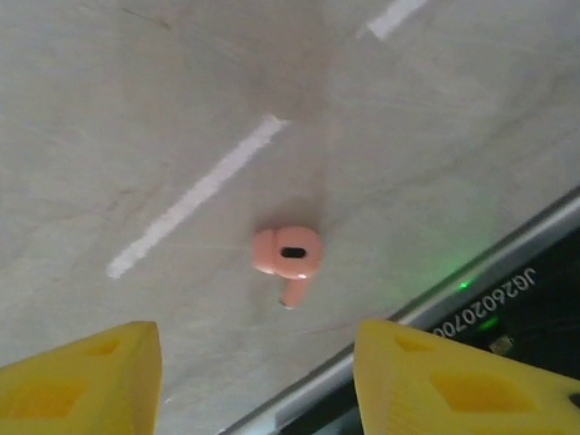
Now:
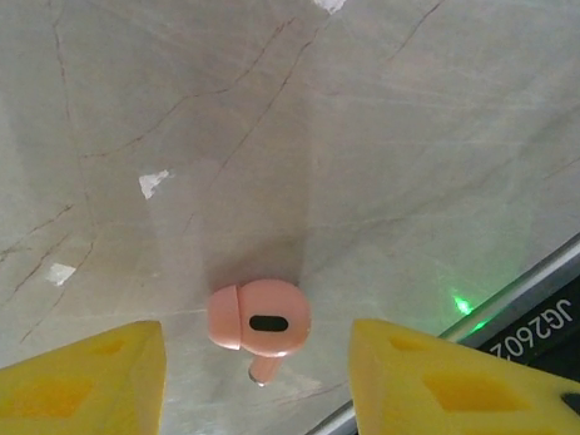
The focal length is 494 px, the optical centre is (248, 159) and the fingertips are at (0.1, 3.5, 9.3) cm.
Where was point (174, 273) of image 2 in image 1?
[230, 218]
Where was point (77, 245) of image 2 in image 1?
[168, 189]
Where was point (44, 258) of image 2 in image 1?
[146, 199]
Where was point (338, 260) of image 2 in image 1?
[348, 217]
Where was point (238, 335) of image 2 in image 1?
[272, 263]
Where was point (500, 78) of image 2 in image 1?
[463, 90]
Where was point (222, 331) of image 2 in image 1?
[261, 259]
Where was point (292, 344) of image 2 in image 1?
[310, 268]
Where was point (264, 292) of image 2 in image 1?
[292, 233]
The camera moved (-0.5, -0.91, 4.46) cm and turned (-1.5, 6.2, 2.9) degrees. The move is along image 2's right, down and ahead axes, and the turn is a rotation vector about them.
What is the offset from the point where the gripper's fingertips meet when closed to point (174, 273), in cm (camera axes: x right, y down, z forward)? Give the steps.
Match in image 1: (230, 218)
Lens distortion: small
Corrected for the turn = (230, 218) rotated by (1.5, -6.2, -2.9) degrees = (179, 208)
Parallax in y = 208 − 273 = -65 px
Pixels from centre = 208 − 159 = 49 px
Depth = (focal length × move down − pixels from centre × move ahead) ÷ parallax = (494 × (-0.91) − 49 × 4.46) ÷ (-65) = (-449.54 − 218.54) ÷ (-65) = -668.08 ÷ (-65) = 10.3 cm
Right of the camera = (x − centre x) × depth ÷ focal length = (174 − 248) × 10.3 ÷ 494 = -1.5 cm
Down from the camera = (y − centre y) × depth ÷ focal length = (273 − 159) × 10.3 ÷ 494 = 2.4 cm
From the fingertips = (right, down, depth) − fingertips = (-1.5, 2.4, 10.3) − (0.1, 3.5, 9.3) = (-1.6, -1.1, 1.0) cm
Is that point where the fingertips would close? maybe
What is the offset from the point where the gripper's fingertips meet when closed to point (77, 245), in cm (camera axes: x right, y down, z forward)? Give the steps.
Match in image 1: (168, 189)
Lens distortion: small
Corrected for the turn = (168, 189) rotated by (1.5, -6.2, -2.9) degrees = (113, 182)
Parallax in y = 182 − 245 = -63 px
Pixels from centre = 182 − 159 = 23 px
Depth = (focal length × move down − pixels from centre × move ahead) ÷ parallax = (494 × (-0.91) − 23 × 4.46) ÷ (-63) = (-449.54 − 102.58) ÷ (-63) = -552.12 ÷ (-63) = 8.8 cm
Right of the camera = (x − centre x) × depth ÷ focal length = (77 − 248) × 8.8 ÷ 494 = -3.0 cm
Down from the camera = (y − centre y) × depth ÷ focal length = (245 − 159) × 8.8 ÷ 494 = 1.5 cm
From the fingertips = (right, down, depth) − fingertips = (-3.0, 1.5, 8.8) − (0.1, 3.5, 9.3) = (-3.1, -2.0, -0.5) cm
Is that point where the fingertips would close? no
